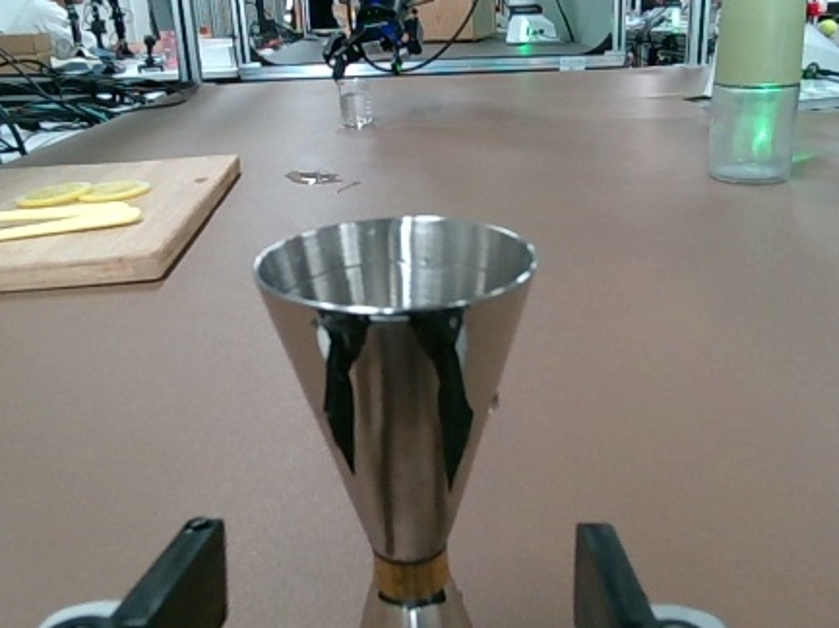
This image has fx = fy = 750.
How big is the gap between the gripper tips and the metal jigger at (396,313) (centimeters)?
Something like 8.3 cm.
